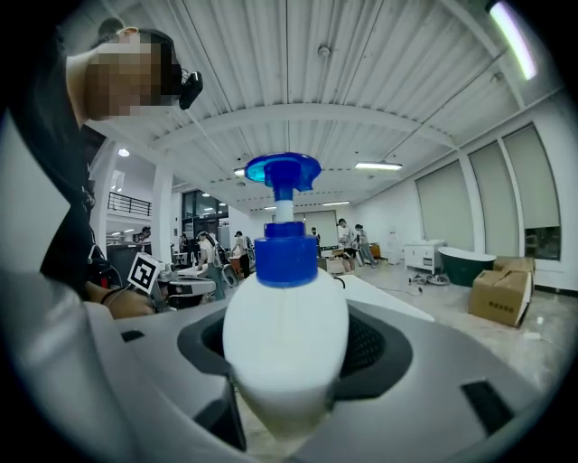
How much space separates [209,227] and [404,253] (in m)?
8.361

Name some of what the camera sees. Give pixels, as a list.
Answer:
- white bottle (285, 334)

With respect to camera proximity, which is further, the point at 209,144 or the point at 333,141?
the point at 333,141

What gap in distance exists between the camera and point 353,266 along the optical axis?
130.27 inches

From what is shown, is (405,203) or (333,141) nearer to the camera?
(333,141)

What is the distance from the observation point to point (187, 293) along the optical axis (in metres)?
0.241

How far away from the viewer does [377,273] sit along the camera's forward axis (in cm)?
342.9

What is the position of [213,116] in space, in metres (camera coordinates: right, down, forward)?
(-1.036, -1.550, 1.343)

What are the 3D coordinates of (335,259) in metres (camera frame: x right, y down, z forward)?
(1.411, 0.846, 4.224)

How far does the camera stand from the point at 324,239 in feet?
21.353

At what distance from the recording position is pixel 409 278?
8.071ft

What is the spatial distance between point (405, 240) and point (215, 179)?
590.0cm

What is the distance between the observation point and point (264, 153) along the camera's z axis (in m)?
2.401

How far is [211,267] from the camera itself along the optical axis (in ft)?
7.611

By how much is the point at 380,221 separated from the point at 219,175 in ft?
18.578

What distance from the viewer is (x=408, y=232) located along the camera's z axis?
350.8 cm

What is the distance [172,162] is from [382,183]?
589.8cm

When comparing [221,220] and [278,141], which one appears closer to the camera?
[278,141]
